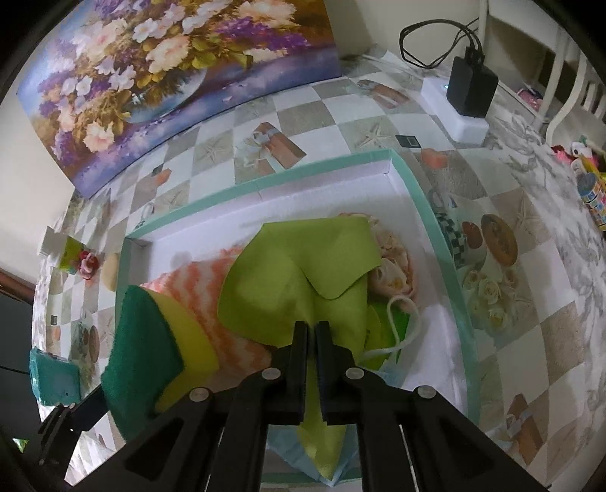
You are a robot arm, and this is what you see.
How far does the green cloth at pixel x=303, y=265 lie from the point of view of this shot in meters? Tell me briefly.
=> The z-distance from the camera to the green cloth at pixel x=303, y=265 is 0.131 m.
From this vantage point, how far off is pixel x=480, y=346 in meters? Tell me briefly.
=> In this image, the depth of pixel x=480, y=346 is roughly 0.133 m.
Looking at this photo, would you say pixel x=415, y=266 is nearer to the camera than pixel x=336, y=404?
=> No
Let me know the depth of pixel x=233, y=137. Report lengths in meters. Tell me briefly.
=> The distance between the lens and pixel x=233, y=137 is 0.254 m.
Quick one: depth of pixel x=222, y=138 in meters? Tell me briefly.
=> From where the picture was taken, pixel x=222, y=138 is about 0.259 m away.
